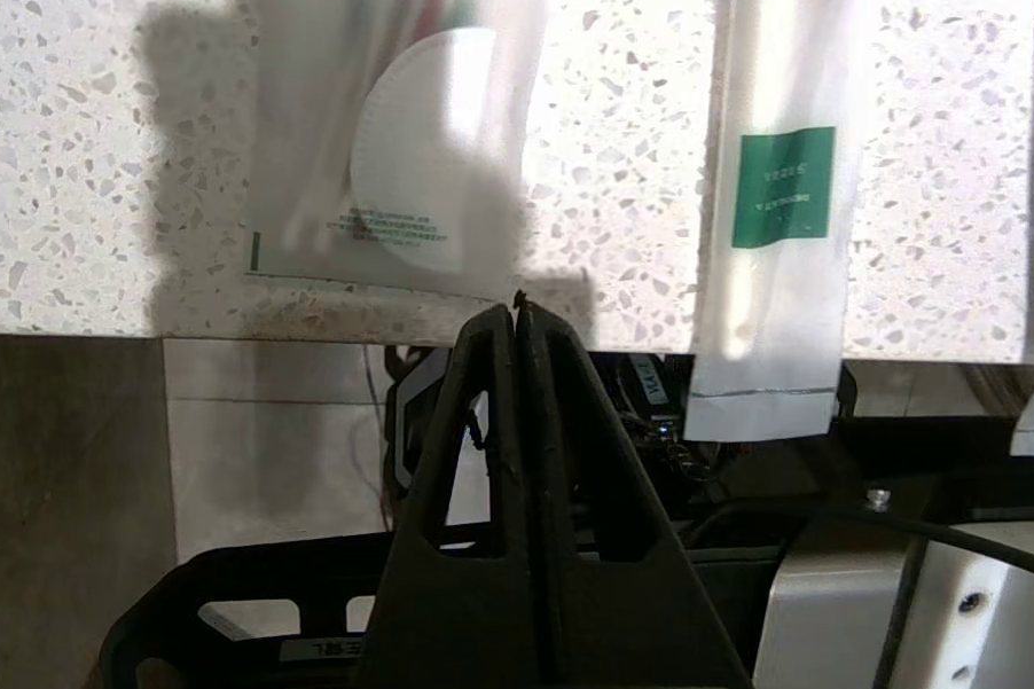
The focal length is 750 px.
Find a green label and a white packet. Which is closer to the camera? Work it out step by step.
Green label: pixel (786, 161), depth: about 18.6 cm
White packet: pixel (760, 393), depth: about 21.3 cm
Comparison: 18.6 < 21.3
Closer: green label
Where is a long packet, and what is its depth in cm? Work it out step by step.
Pixel: (399, 23)
Opposite edges: (258, 98), (524, 121)
Size in pixels = sqrt((524 - 258)^2 + (121 - 98)^2) = 267 px
Real size: about 6.5 cm
Distance from the camera = focal length * real size / size in pixels = 750 * 6.5 / 267 = 18.3 cm
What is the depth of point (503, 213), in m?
0.190
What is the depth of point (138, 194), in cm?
18.5
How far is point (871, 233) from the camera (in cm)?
20.7
